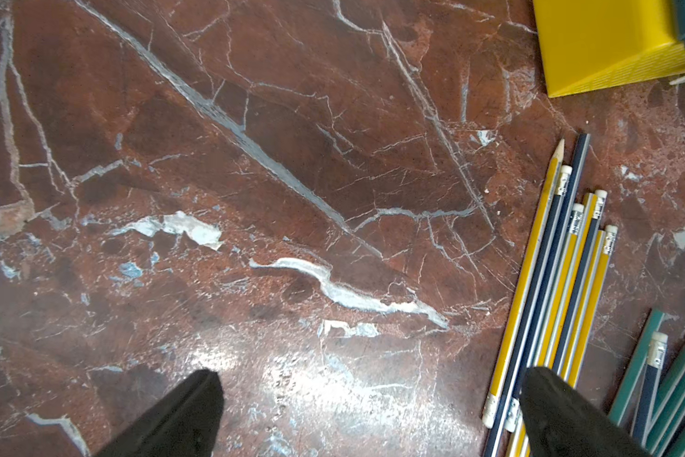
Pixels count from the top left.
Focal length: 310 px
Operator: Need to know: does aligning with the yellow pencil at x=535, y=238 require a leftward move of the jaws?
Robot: No.
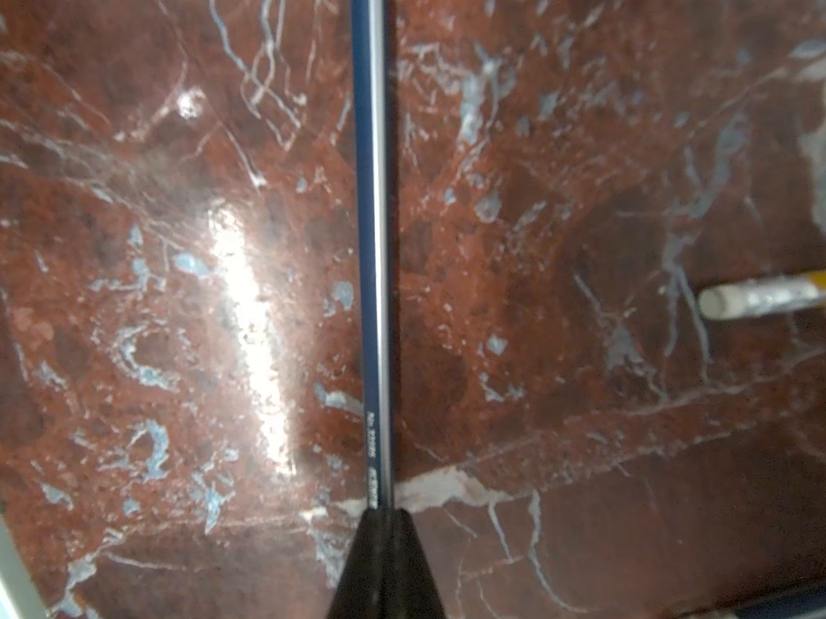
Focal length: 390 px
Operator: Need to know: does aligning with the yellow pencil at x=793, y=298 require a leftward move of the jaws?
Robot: No.
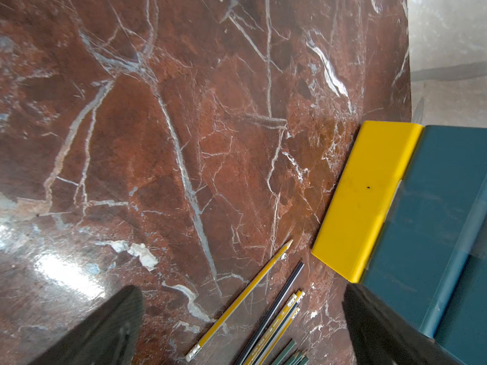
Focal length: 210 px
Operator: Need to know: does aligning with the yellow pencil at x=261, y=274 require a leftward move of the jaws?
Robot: No.
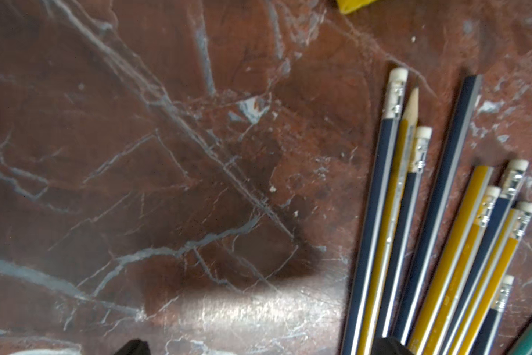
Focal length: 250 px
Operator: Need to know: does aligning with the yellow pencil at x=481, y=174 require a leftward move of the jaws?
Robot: No.
